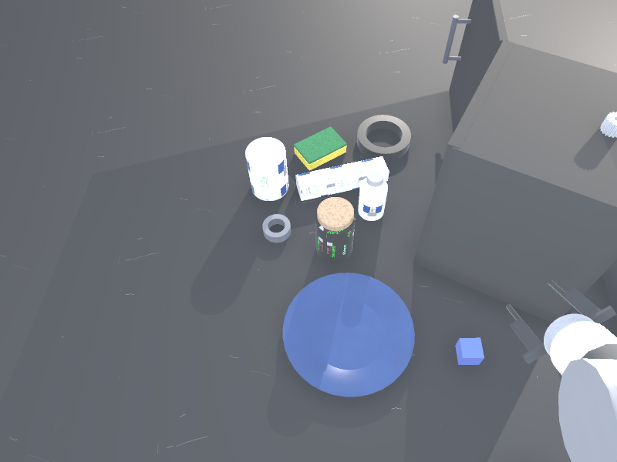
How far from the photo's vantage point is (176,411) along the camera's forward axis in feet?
2.606

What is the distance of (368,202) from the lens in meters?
0.934

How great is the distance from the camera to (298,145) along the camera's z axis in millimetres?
1055

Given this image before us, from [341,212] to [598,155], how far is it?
37.5 centimetres

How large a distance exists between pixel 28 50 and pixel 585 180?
129.4 centimetres

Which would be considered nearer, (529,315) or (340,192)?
(529,315)

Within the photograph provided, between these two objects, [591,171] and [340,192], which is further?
[340,192]

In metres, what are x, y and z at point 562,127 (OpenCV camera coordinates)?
(0.339, -0.138, 0.685)

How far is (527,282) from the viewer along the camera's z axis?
2.646ft

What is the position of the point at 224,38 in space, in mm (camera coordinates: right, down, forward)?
(-213, -486, 1297)

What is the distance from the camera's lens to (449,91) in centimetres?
117.2

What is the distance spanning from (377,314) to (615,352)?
0.412m

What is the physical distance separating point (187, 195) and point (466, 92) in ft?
1.911

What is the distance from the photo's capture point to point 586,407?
0.461 m

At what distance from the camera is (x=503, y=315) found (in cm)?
86.8

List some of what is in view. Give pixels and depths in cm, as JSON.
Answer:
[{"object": "plate", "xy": [348, 334], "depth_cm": 85.2}, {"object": "sponge", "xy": [320, 148], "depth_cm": 105.0}, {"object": "jar", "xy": [335, 229], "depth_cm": 84.0}]

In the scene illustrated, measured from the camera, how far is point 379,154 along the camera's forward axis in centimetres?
104.5

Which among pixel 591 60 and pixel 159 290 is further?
pixel 591 60
